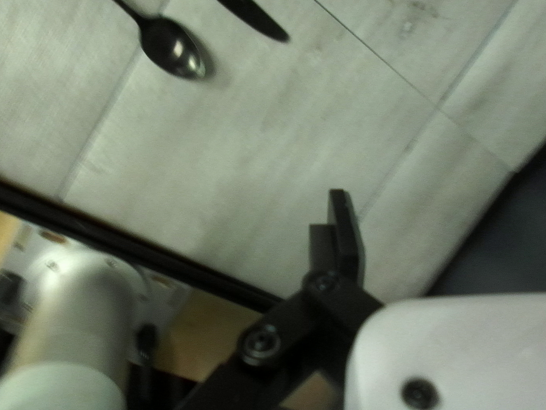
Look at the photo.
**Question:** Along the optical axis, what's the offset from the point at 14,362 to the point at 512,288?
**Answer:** 25.6 cm

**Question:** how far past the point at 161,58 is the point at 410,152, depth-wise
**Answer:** 11.1 cm

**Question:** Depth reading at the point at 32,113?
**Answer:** 38.9 cm

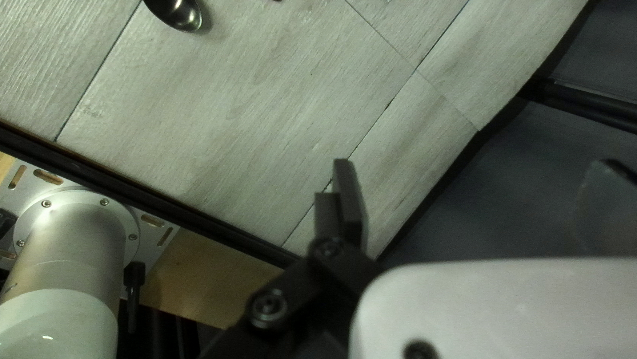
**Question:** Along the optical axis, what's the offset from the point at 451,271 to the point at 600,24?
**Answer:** 55.1 cm

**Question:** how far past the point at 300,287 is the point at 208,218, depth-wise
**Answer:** 39.1 cm

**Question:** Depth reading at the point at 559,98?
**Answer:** 64.1 cm

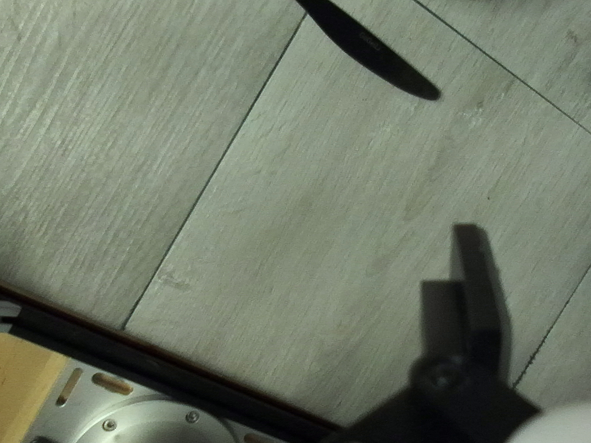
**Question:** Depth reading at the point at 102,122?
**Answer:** 45.7 cm

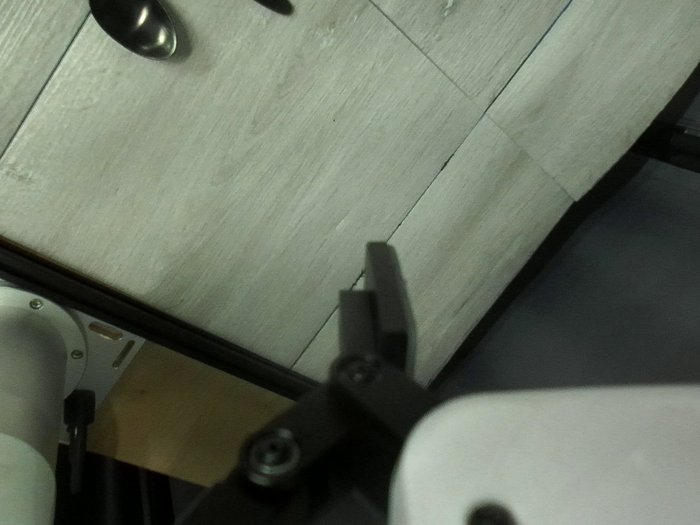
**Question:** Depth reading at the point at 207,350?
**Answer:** 49.7 cm

